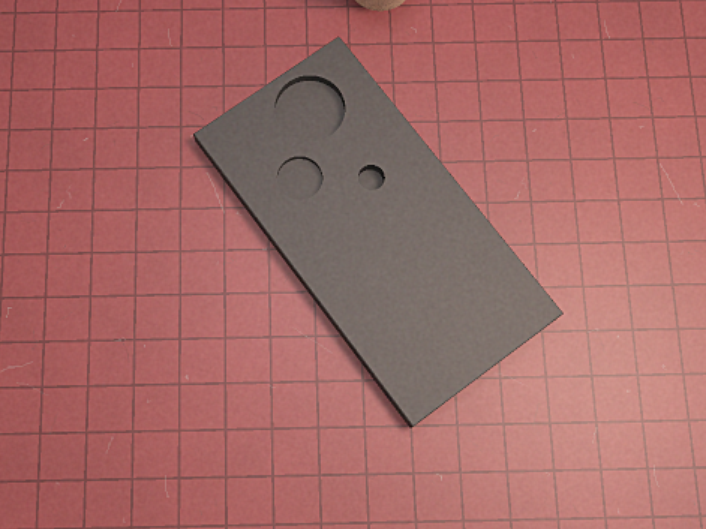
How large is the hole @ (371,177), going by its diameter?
1.3 cm
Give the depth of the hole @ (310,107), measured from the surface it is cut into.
0.6 cm
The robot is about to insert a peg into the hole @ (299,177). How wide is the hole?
2.2 cm
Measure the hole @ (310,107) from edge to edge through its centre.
3.5 cm
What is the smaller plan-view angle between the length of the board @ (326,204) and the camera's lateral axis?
53°
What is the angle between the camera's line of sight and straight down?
14°
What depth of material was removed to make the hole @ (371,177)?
0.7 cm
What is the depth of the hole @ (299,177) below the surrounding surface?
0.4 cm
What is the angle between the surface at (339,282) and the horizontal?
0°
